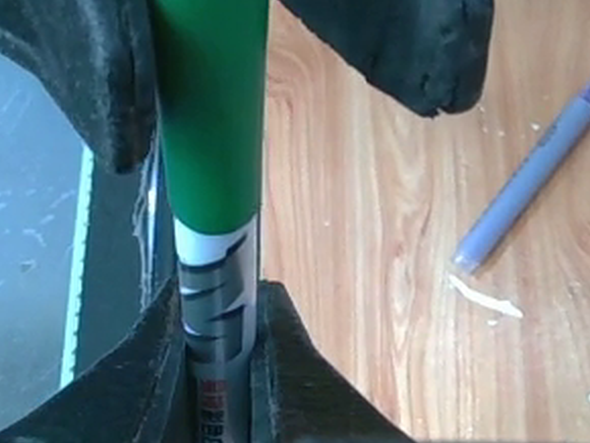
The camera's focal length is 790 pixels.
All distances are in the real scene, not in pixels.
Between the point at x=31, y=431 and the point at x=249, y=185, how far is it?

0.035 m

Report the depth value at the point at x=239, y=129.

0.083 m

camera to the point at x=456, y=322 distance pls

0.320 m

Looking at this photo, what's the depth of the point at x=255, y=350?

0.109 m

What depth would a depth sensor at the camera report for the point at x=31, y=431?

0.078 m

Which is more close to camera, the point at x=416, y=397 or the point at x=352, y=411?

the point at x=352, y=411

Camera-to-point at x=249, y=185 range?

0.090 m

